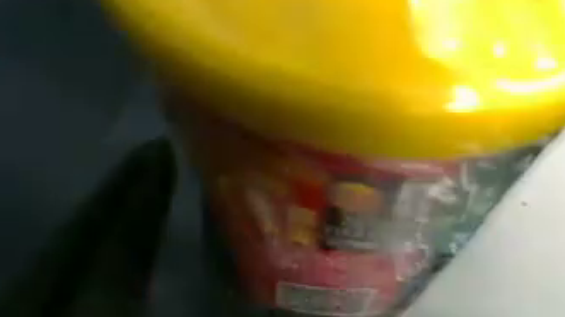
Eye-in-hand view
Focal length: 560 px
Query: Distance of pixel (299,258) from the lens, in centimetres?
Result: About 9.3 centimetres.
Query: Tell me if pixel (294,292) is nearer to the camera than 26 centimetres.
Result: Yes.
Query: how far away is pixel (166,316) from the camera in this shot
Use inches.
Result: About 8.8 inches.
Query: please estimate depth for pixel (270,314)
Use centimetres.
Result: About 12.1 centimetres.
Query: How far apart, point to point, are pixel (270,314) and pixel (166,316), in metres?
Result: About 0.113 metres.
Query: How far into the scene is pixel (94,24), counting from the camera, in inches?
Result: About 11.6 inches.
